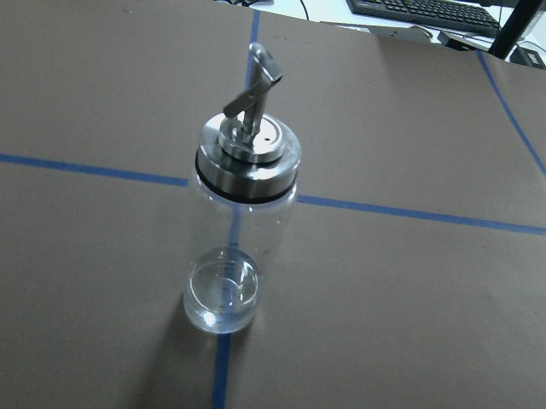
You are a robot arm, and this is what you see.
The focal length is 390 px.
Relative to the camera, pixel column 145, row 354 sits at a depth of 11 in.
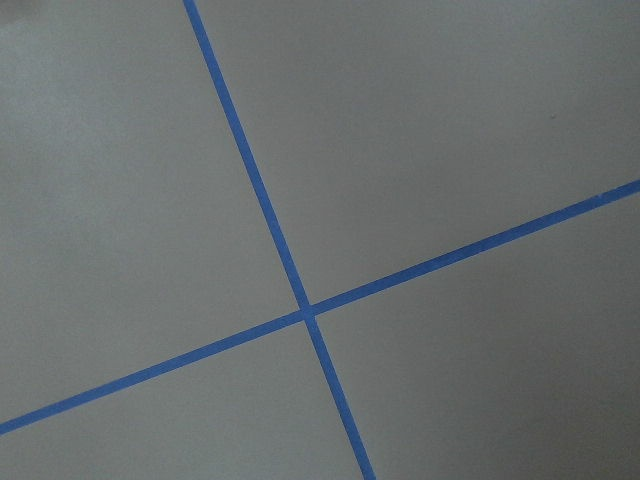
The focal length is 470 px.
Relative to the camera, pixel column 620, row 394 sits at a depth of 15 in.
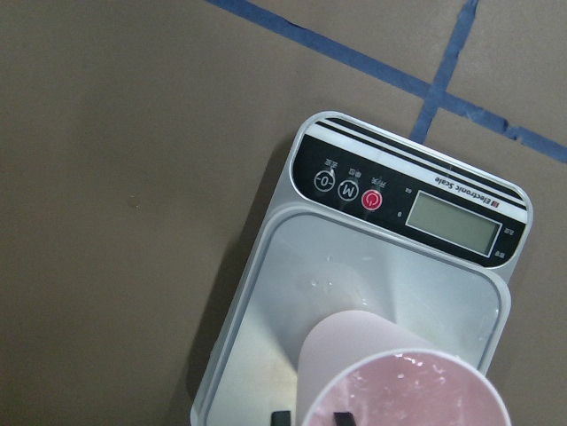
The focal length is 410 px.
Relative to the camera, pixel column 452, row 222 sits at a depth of 9 in.
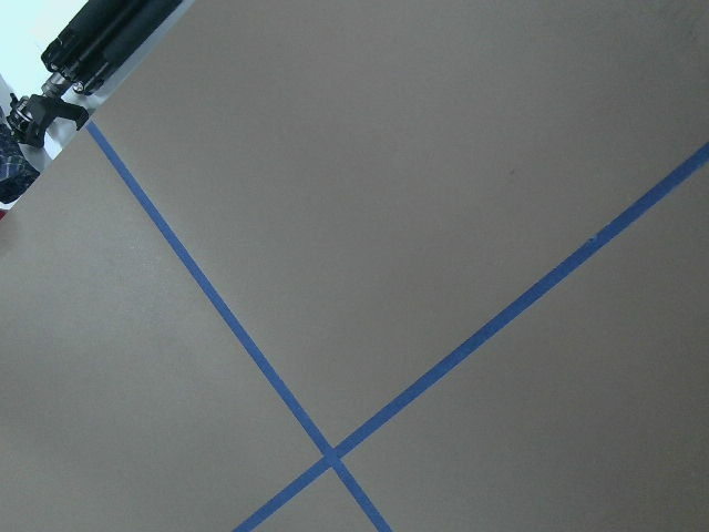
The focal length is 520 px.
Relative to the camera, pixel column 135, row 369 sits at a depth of 19 in.
